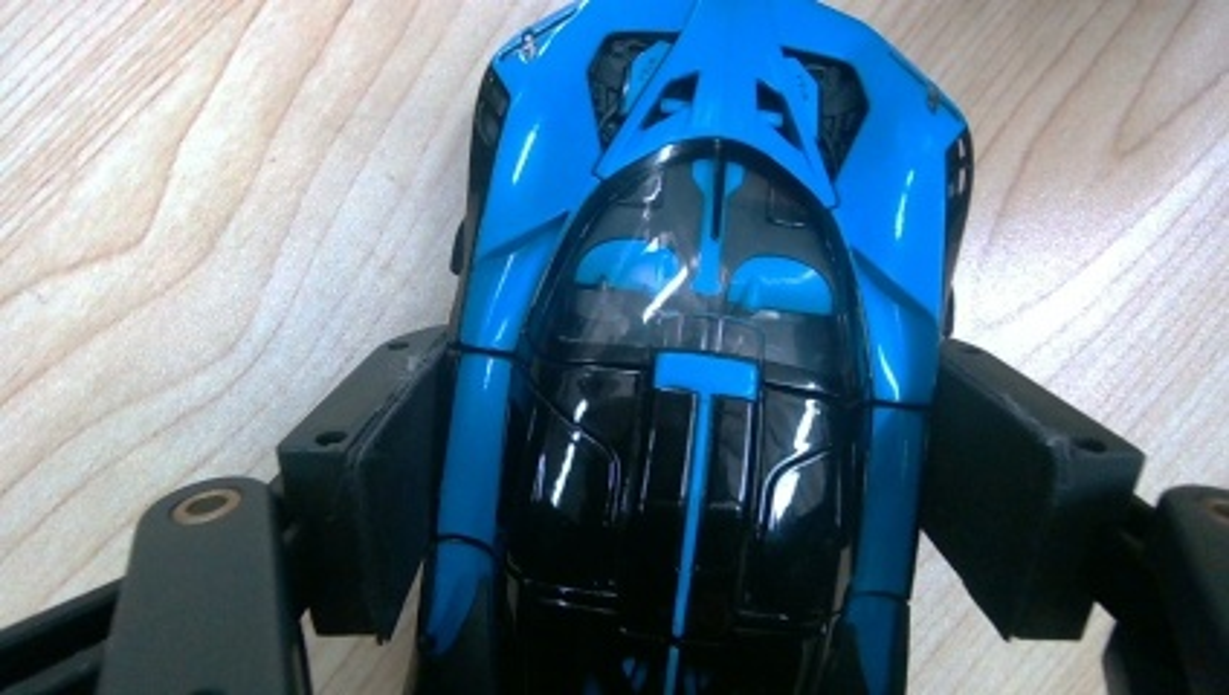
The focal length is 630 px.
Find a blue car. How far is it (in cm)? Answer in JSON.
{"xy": [705, 250], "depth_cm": 7.4}
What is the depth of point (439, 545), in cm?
7.4
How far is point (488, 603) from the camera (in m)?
0.072
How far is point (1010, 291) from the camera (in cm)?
10.6
